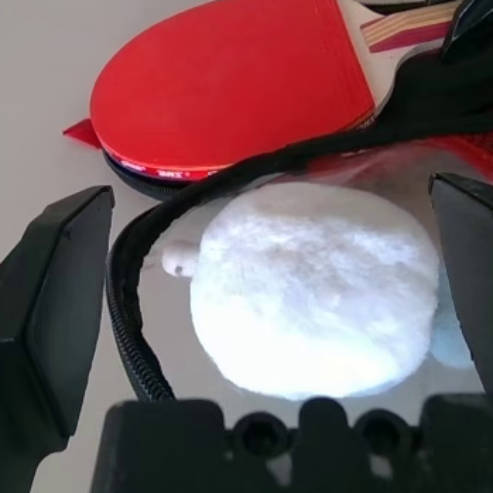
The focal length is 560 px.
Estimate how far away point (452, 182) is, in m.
0.114
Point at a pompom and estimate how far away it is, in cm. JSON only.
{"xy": [315, 288], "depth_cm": 18.8}
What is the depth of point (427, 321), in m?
0.185
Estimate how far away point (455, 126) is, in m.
0.243
